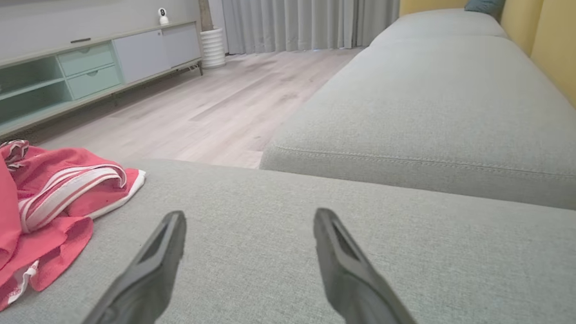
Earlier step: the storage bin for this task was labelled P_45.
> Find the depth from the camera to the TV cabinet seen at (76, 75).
Around 199.3 centimetres.
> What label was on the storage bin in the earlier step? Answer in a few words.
The label was P_45.
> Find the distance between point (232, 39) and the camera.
I'd estimate 414.0 centimetres.
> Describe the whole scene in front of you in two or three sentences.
A grey upholstered sofa with a yellow back fills the foreground and right side, with a crumpled reddish-pink and white cloth lying on it at the left. Beyond it are a pale wood floor, a low cabinet with green and light grey parts against the wall, and grey curtains at the back. Two dark gripper fingers reach in from the bottom.
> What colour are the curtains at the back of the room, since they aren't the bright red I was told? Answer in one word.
Grey
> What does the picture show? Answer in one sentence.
It shows a living room seen from over a grey sofa, with a rumpled reddish-pink cloth on the seat and a low cabinet along the wall.
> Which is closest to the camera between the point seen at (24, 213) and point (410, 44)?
The closer one is the point seen at (24, 213).
